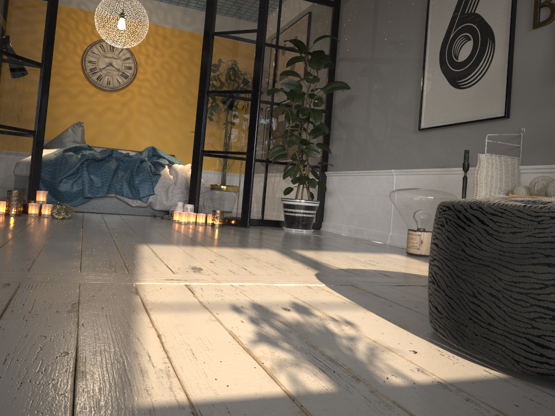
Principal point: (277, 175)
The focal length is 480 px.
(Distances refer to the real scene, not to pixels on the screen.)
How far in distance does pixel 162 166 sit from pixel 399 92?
2474 millimetres

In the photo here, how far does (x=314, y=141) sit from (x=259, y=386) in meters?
4.21

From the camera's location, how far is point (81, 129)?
5.73 m

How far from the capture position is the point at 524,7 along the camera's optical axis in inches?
111

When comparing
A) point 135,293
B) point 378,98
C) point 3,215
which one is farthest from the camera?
point 378,98

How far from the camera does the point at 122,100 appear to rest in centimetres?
675

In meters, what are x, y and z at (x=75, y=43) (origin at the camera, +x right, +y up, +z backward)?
(-2.75, 1.80, -6.53)

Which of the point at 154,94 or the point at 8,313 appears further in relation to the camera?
the point at 154,94

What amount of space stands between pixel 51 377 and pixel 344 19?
4.70m

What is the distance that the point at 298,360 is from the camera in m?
0.93

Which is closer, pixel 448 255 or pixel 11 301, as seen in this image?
pixel 448 255

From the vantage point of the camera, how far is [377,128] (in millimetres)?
4164

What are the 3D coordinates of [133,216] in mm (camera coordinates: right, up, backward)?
(-1375, -393, -4583)

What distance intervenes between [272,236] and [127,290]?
2.22 m

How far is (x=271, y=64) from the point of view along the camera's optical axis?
475 cm

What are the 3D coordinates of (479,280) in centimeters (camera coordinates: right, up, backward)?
(41, -22, -98)

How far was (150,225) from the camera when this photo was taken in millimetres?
3706

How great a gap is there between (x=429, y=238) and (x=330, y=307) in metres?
1.84

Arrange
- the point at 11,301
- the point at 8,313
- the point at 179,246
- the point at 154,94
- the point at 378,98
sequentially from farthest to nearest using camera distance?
1. the point at 154,94
2. the point at 378,98
3. the point at 179,246
4. the point at 11,301
5. the point at 8,313

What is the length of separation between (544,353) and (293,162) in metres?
4.00

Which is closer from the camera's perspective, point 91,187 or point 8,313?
point 8,313

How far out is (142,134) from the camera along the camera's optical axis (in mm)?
6853

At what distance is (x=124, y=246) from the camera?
7.74 ft
